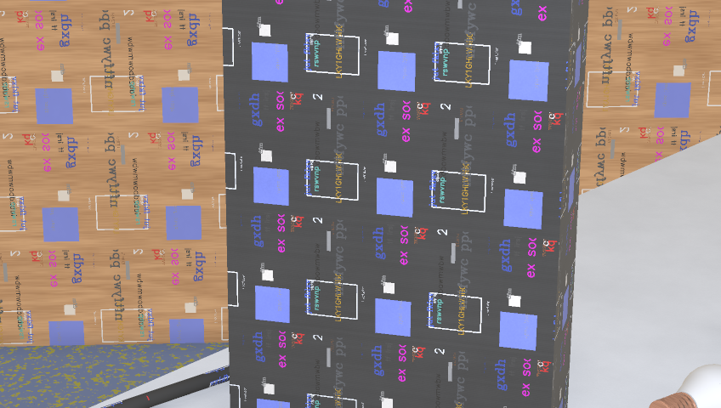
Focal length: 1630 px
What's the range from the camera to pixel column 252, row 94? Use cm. 73.3
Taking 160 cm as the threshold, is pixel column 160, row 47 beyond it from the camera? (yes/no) yes
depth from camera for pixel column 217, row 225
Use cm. 310.5
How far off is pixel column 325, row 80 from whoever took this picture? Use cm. 72.1
